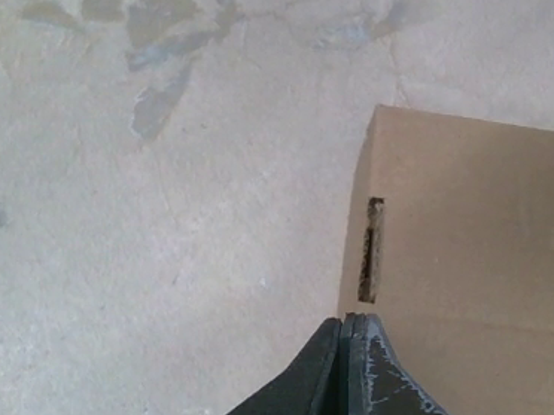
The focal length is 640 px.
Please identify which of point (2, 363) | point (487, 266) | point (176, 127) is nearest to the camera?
point (487, 266)

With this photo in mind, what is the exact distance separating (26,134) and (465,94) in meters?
0.162

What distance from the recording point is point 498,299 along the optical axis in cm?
16.8

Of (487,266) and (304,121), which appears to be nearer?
(487,266)

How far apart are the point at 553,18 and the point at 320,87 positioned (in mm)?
105

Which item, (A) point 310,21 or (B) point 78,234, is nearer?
(B) point 78,234

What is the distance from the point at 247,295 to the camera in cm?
22.2

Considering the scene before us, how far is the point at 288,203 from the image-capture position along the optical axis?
23.2cm

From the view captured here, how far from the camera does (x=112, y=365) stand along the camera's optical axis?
0.215 metres

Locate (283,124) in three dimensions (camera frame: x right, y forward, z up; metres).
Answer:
(0.003, 0.242, 0.031)

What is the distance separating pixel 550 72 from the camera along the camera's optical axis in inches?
9.77

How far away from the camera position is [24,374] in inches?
8.47

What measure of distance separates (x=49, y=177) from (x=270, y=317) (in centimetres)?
9.0

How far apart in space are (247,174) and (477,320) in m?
0.103

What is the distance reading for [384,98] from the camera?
24.5 cm

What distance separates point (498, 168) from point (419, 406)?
10.9cm

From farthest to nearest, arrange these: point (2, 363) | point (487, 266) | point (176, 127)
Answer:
point (176, 127) > point (2, 363) > point (487, 266)

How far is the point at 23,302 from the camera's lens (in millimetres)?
222

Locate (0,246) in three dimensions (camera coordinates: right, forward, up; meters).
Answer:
(-0.089, 0.228, -0.013)

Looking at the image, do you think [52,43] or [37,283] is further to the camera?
[52,43]

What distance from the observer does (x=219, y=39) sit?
0.253 meters

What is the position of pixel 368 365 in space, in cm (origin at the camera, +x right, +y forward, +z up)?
(1.6, 10.8, -2.7)

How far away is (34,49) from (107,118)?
1.52 inches
